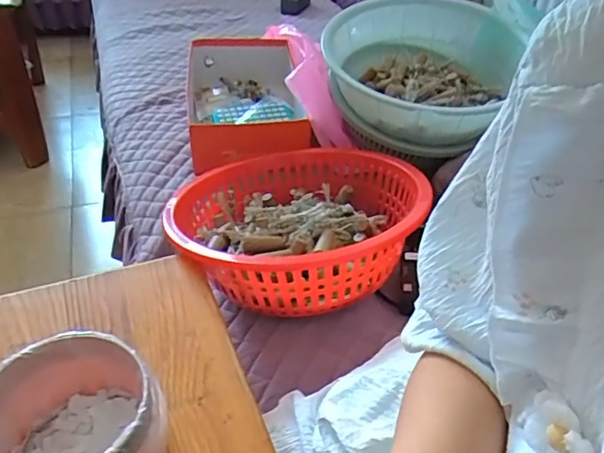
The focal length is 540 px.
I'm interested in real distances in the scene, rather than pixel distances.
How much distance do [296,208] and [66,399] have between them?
37.9cm

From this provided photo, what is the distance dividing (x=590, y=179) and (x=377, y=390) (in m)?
0.283

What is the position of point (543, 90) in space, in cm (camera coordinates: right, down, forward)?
(10.0, -5.6, 22.2)

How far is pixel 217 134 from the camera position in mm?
822

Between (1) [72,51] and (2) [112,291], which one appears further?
(1) [72,51]

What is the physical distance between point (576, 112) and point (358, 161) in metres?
0.556

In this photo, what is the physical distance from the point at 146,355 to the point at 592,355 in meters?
0.383

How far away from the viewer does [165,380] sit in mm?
479

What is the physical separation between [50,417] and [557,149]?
409 millimetres

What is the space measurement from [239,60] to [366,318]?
2.054 feet

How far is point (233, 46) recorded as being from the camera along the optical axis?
1.032 metres

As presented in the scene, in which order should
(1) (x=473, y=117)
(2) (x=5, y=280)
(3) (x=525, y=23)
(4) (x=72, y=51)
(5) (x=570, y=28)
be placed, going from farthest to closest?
1. (4) (x=72, y=51)
2. (2) (x=5, y=280)
3. (3) (x=525, y=23)
4. (1) (x=473, y=117)
5. (5) (x=570, y=28)

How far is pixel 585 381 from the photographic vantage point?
240 mm

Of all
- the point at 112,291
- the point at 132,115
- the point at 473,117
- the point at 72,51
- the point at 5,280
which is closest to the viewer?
the point at 112,291

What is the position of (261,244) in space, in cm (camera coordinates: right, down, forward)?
(-4.9, 2.2, 65.2)

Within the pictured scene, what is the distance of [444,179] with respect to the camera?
31.22 inches

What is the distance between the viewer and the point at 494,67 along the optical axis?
847 millimetres

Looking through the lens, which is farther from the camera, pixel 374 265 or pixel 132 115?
pixel 132 115

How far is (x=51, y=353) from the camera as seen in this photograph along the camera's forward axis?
40.5 cm

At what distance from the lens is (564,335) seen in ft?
0.814

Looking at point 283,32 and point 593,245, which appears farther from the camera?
point 283,32

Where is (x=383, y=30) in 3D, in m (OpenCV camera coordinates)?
(0.138, -0.333, 0.914)

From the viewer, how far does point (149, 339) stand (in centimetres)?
51.3
